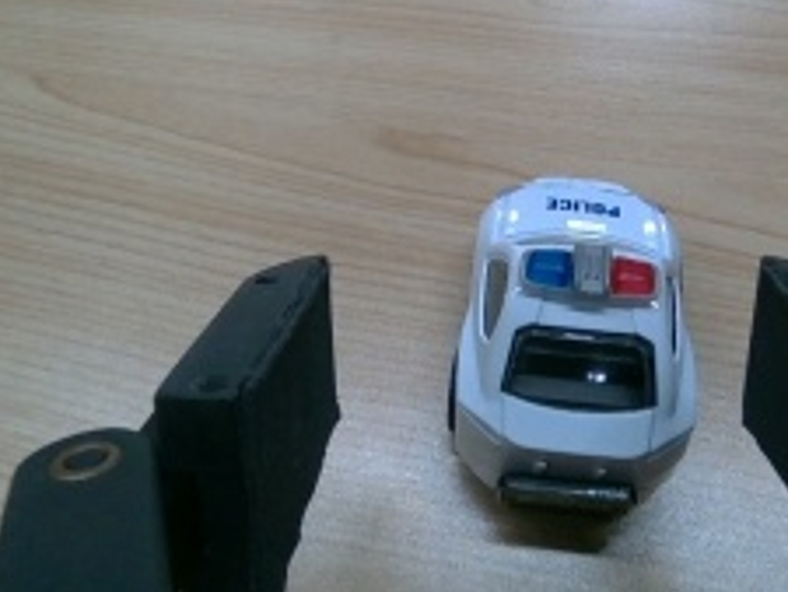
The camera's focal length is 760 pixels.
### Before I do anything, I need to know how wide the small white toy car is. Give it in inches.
1.5 in.

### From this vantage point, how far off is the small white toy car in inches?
4.7 in.

